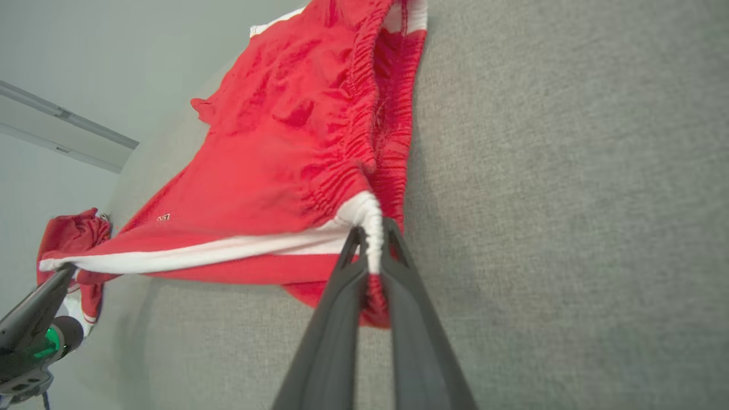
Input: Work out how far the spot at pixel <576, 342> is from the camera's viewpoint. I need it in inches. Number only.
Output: 3.8
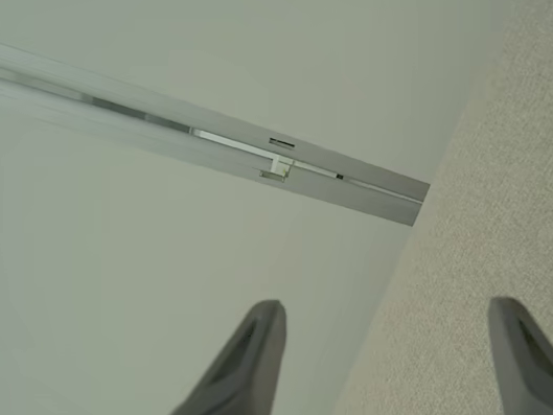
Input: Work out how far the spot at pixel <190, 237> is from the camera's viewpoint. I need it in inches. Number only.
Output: 30.5
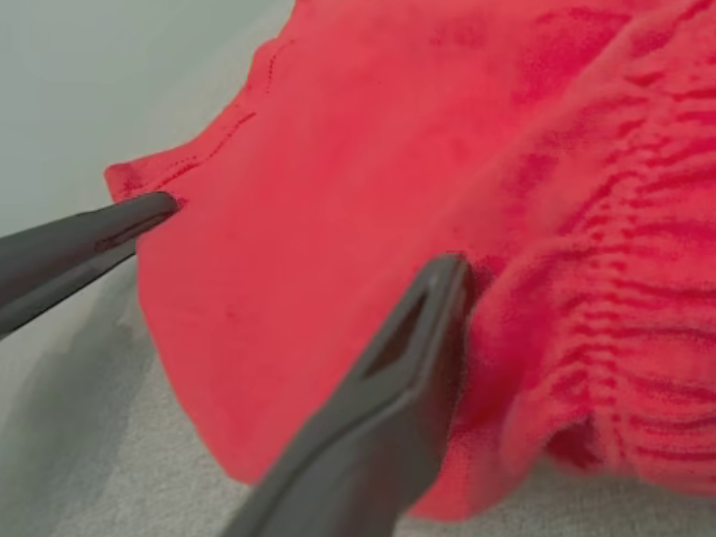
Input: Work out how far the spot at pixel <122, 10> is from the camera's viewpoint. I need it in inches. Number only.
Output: 32.2
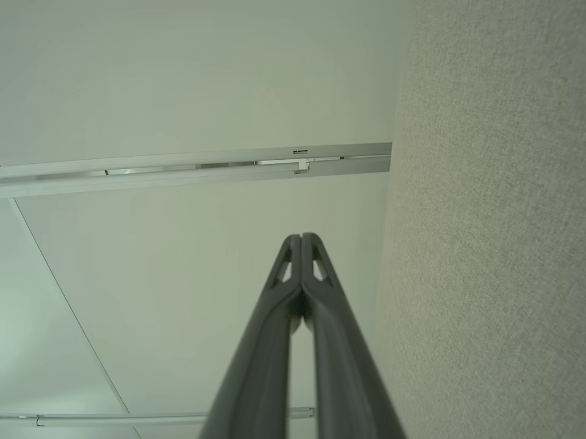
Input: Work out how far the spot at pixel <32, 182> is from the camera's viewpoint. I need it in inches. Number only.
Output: 25.7
